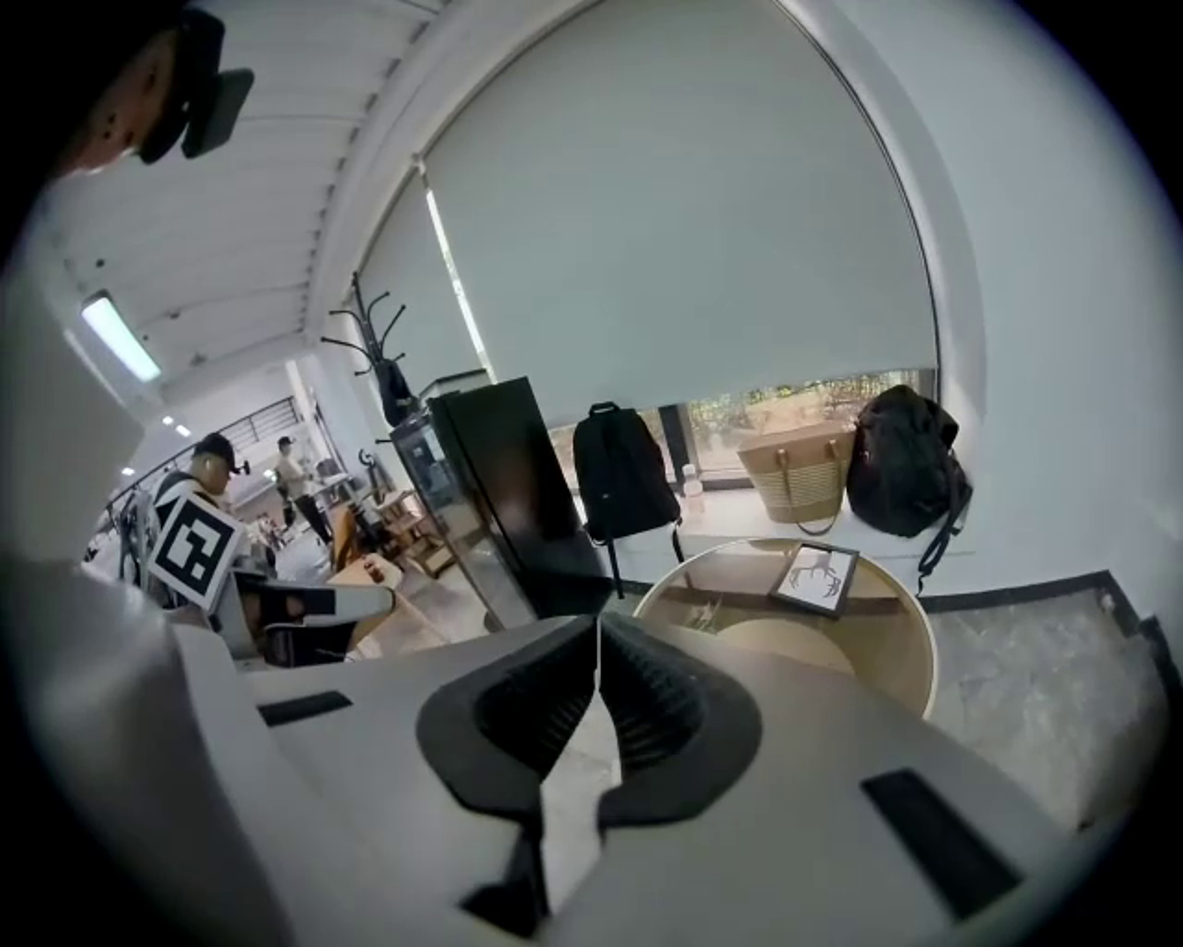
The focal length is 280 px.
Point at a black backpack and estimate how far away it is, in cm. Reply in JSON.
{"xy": [618, 472], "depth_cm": 108.3}
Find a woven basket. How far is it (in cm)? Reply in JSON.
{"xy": [804, 479], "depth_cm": 74.5}
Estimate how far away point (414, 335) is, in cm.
167.0
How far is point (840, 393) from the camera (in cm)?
82.3
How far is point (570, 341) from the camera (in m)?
1.146
